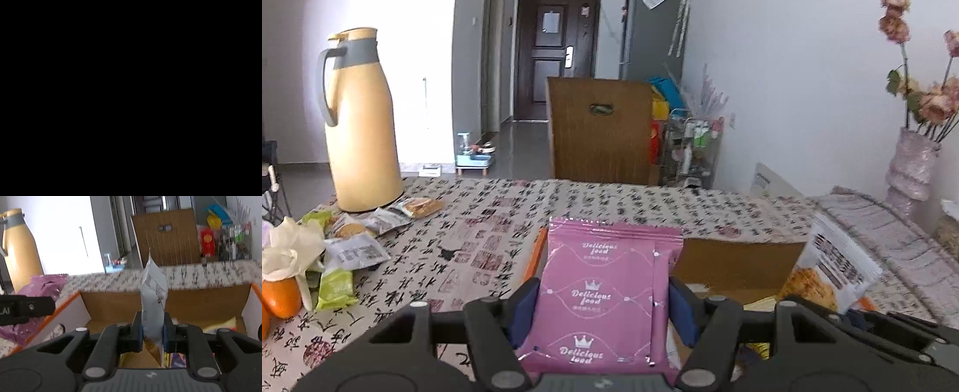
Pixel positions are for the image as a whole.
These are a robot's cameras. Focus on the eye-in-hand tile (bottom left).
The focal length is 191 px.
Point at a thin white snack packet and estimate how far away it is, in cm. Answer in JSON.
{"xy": [153, 292], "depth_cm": 10.4}
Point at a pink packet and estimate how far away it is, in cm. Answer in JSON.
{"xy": [45, 285], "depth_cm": 16.9}
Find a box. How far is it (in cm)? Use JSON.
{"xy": [251, 310], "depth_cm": 26.4}
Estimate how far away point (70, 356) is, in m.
0.062
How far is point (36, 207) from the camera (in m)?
2.611
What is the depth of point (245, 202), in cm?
181.0
